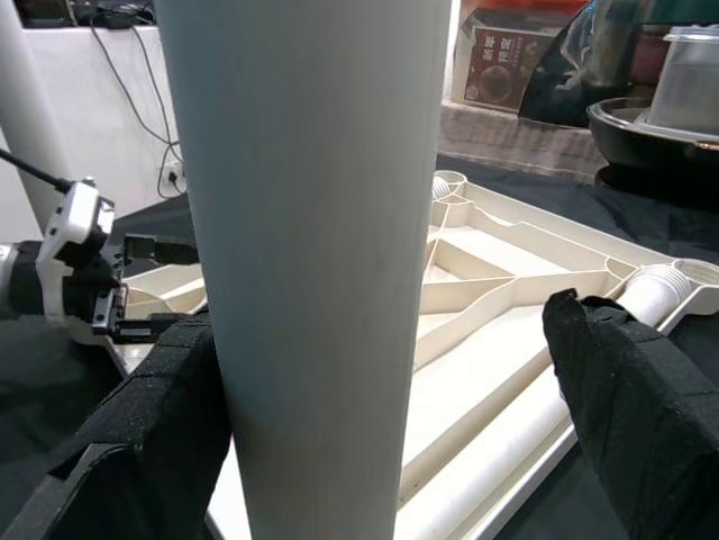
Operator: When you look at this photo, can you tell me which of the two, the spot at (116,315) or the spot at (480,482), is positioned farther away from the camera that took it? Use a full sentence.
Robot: Checking the spot at (116,315) against the spot at (480,482), the farther from the camera turns out to be the spot at (116,315).
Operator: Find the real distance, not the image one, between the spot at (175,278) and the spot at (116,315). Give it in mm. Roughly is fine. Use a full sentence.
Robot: The spot at (175,278) and the spot at (116,315) sit about 85 millimeters from each other.
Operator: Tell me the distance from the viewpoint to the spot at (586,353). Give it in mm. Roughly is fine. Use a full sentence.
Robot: In this image, the depth of the spot at (586,353) is roughly 82 millimeters.
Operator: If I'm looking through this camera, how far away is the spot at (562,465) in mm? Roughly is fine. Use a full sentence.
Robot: From the lens, the spot at (562,465) is about 273 millimeters away.
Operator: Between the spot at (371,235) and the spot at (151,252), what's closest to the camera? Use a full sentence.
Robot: In this photo, of the spot at (371,235) and the spot at (151,252), the one closer to the camera is the spot at (371,235).
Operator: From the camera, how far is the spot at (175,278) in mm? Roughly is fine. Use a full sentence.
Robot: Relative to the camera, the spot at (175,278) sits at a depth of 403 millimeters.
